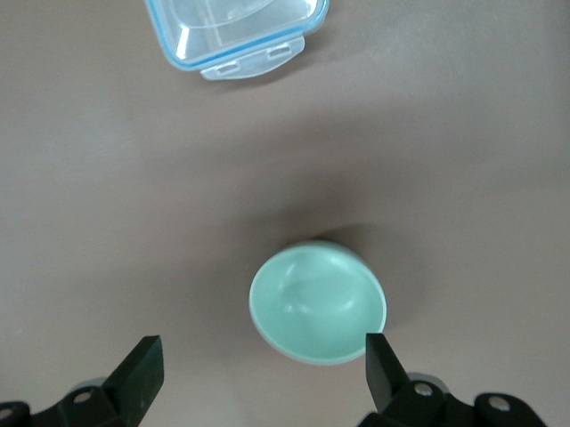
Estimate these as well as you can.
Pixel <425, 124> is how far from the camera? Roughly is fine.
Roughly 31 cm.
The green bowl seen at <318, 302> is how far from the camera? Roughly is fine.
Roughly 39 cm.
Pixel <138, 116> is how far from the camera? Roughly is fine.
Roughly 36 cm.
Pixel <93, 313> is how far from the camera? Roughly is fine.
Roughly 47 cm.
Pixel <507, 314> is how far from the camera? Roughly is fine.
Roughly 35 cm.
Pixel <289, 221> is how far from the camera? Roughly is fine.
Roughly 36 cm.
